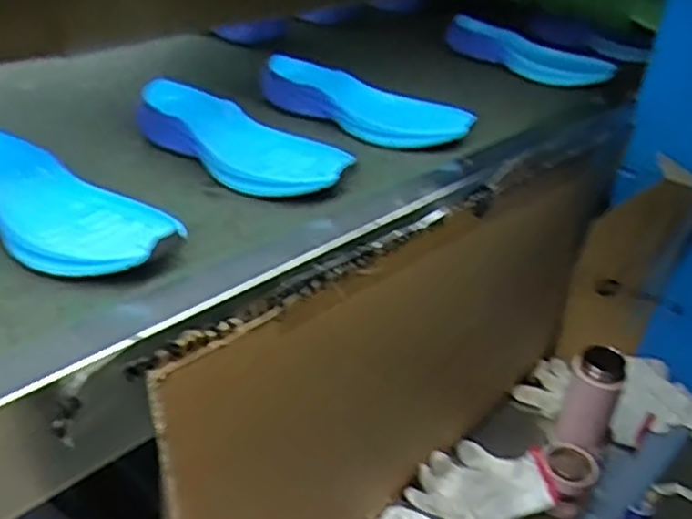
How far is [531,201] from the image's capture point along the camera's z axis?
83.2 cm

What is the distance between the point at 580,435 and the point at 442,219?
41.1 cm

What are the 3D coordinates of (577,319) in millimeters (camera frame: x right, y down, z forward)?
(371, 96, 1119)

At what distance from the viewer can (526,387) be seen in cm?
108.4

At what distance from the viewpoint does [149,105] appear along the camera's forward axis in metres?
0.73

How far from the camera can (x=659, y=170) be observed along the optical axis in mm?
933

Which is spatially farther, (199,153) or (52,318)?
(199,153)

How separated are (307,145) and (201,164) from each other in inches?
4.22

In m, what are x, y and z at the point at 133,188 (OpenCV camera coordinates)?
(-0.204, -0.068, 0.672)

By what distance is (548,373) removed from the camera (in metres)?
1.11

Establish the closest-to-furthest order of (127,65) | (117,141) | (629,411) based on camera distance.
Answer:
(117,141), (127,65), (629,411)

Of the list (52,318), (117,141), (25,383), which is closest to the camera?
(25,383)

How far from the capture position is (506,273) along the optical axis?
0.93m

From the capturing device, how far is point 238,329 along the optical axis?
0.53 metres

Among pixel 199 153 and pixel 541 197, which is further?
pixel 541 197

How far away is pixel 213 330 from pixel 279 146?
0.840 feet

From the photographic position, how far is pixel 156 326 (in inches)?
18.71

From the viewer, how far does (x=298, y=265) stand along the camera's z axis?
55.9cm

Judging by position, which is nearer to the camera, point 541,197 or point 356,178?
point 356,178

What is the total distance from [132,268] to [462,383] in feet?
2.06

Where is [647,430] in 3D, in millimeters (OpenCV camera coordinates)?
(458, 259, 1059)

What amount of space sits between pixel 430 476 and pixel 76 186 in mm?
561

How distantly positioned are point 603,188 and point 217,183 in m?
0.61
